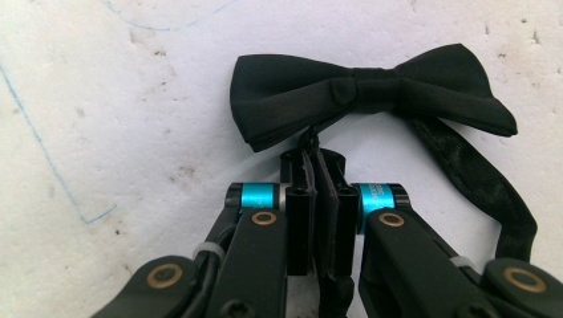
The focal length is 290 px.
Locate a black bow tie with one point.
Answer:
(372,93)

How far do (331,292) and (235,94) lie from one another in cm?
7.6

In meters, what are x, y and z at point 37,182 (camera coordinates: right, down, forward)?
(-0.098, 0.009, 0.114)

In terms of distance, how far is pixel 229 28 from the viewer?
127mm

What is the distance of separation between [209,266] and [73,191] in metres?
0.09

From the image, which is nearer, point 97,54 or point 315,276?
point 315,276

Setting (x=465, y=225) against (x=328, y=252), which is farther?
(x=465, y=225)

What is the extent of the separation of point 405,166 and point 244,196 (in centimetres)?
6.9

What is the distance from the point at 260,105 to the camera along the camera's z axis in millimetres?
98

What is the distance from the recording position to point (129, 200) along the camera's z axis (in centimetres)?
11.3

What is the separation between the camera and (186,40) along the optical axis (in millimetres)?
126

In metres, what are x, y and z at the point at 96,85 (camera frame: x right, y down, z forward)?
(-0.079, -0.032, 0.122)

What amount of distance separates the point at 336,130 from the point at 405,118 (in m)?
0.03

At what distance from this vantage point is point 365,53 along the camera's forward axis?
12.4 centimetres

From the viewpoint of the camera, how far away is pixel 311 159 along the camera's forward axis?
9.0cm

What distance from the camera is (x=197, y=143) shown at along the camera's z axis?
117 millimetres

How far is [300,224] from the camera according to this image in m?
0.08
